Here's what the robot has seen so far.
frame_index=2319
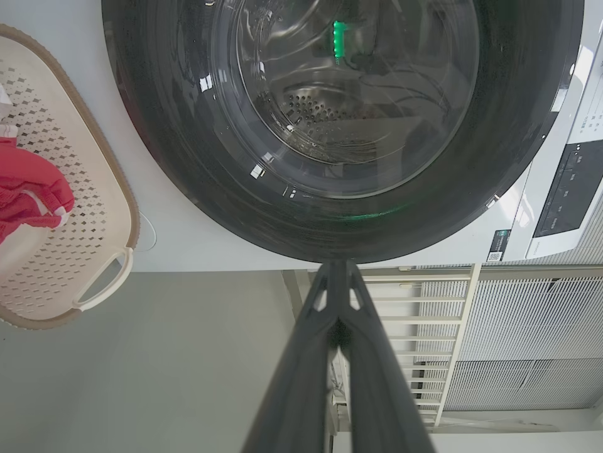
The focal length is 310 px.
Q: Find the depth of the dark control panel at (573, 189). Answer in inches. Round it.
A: 13 inches
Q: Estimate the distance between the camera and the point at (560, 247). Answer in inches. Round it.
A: 15 inches
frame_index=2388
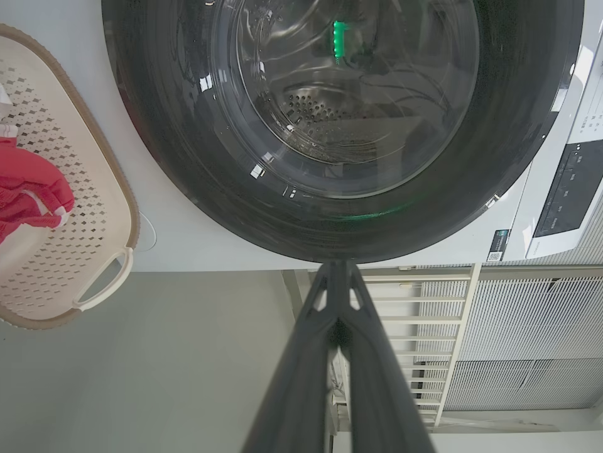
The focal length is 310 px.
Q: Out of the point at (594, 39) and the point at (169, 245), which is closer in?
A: the point at (594, 39)
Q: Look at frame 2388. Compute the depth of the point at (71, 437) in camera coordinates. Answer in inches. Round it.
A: 20 inches
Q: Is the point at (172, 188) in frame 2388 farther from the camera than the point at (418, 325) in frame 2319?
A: nope
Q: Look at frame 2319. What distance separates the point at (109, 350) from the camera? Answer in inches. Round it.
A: 24 inches
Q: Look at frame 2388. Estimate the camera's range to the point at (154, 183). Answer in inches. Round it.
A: 18 inches
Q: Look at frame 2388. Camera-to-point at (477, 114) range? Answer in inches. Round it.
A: 14 inches
